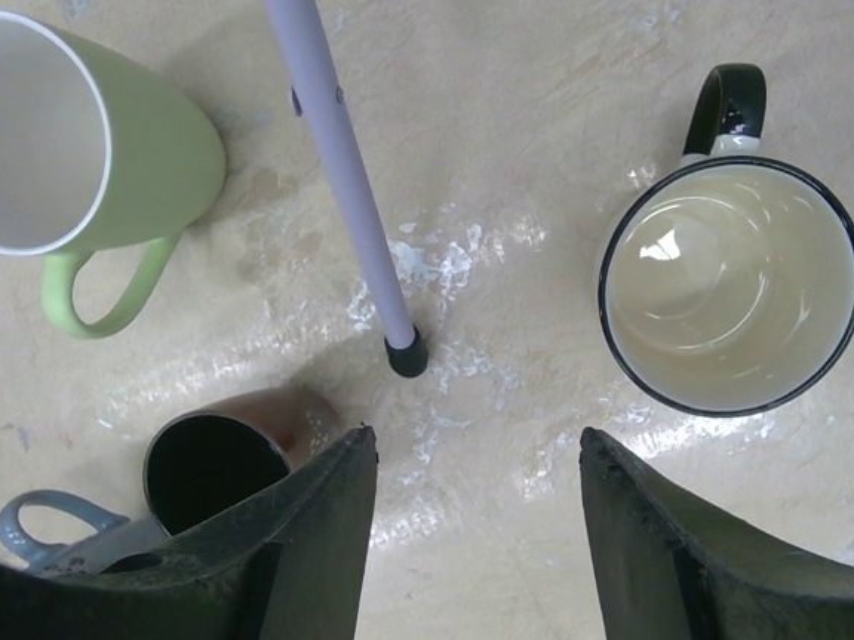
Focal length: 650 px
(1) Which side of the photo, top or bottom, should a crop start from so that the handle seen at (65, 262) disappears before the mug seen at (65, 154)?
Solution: Bottom
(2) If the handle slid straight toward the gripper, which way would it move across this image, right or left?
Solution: Right
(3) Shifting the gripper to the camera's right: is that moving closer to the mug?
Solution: No
